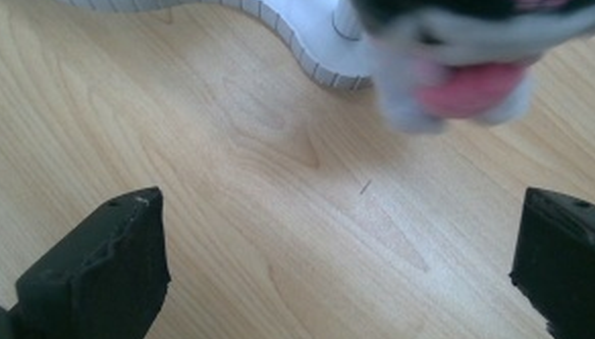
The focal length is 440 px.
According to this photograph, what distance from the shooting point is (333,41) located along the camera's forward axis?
0.694ft

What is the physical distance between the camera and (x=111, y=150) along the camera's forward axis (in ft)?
0.679

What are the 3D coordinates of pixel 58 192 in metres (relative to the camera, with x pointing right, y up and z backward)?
(-0.109, -0.011, -0.202)

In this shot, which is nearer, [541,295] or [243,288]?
[541,295]

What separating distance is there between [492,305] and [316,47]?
0.489 ft

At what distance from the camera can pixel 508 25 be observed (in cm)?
9.4

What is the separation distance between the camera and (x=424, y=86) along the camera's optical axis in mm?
128

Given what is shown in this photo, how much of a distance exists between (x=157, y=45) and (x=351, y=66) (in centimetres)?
9.4

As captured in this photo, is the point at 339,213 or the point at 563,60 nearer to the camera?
the point at 339,213

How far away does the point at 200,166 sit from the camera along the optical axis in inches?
8.23

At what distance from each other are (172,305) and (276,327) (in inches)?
1.90

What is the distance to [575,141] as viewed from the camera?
8.94 inches

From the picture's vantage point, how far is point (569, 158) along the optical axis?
0.225 meters

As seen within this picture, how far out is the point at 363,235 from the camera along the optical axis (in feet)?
0.690

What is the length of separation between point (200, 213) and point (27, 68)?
4.19 inches

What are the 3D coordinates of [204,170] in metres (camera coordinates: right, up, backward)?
(-0.044, -0.001, -0.209)

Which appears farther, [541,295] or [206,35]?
[206,35]
